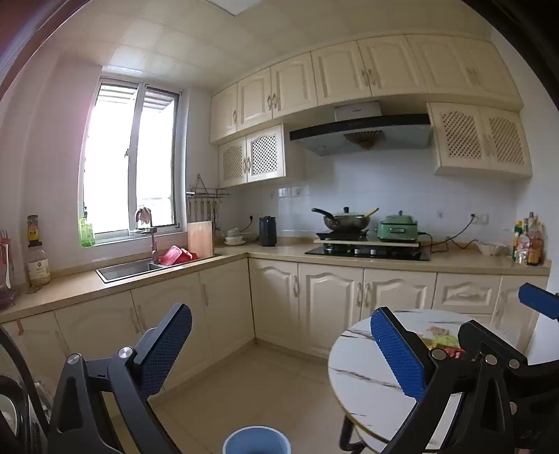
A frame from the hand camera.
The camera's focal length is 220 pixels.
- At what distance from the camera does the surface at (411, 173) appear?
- 4.3 feet
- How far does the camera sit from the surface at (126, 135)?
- 4.4 feet
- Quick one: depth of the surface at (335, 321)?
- 4.0 feet
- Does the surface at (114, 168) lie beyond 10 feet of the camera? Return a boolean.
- false
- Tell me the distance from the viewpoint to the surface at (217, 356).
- 4.3 feet
